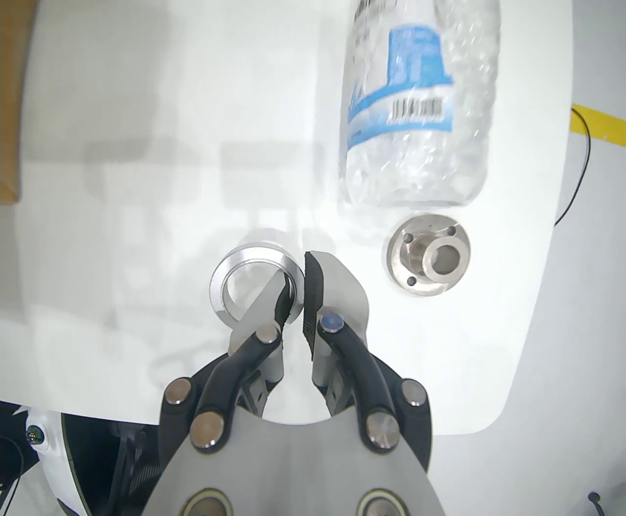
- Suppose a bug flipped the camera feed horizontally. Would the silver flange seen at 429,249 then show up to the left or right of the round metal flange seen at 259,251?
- left
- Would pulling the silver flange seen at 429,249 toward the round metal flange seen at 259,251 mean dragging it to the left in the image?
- yes
